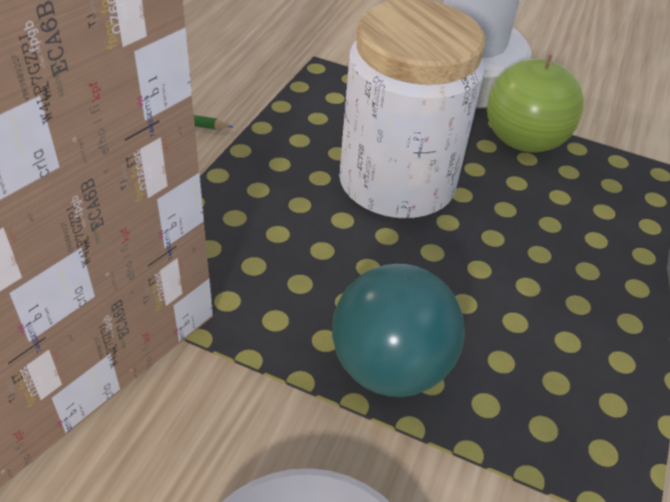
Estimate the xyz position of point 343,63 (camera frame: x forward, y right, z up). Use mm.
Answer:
(604, 7, 157)

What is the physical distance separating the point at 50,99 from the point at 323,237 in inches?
9.12

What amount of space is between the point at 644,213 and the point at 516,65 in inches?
5.33

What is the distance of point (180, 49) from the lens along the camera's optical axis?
0.282 m

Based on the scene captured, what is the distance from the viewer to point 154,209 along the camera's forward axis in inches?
12.52

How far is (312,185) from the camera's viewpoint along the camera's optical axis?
0.489m

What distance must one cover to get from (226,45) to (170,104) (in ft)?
1.115

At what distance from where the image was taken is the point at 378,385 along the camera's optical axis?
0.346 meters

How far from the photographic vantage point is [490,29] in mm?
535

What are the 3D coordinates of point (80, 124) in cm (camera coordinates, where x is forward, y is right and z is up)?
(26.1, -9.1, 4.6)

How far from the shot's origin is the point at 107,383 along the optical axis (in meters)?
0.356

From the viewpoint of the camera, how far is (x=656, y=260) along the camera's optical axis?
0.459 m

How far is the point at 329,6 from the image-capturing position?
26.43 inches

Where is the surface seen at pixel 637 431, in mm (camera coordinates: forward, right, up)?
(370, 156, -94)

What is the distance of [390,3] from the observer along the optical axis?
430 mm

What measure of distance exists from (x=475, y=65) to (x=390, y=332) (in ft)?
0.549
